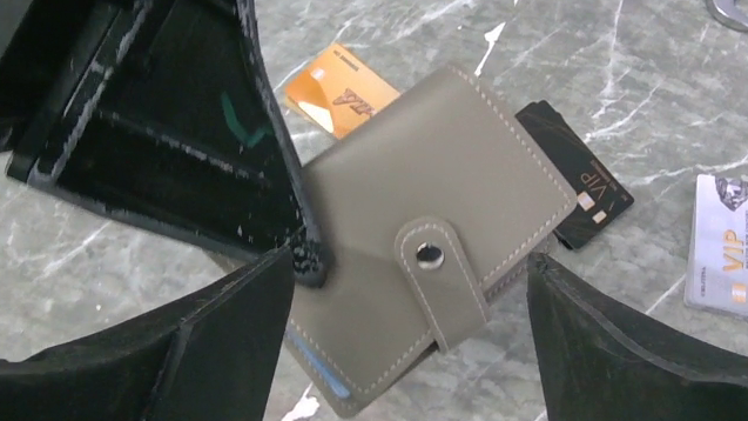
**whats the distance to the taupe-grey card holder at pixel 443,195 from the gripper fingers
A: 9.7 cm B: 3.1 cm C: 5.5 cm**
B: 3.1 cm

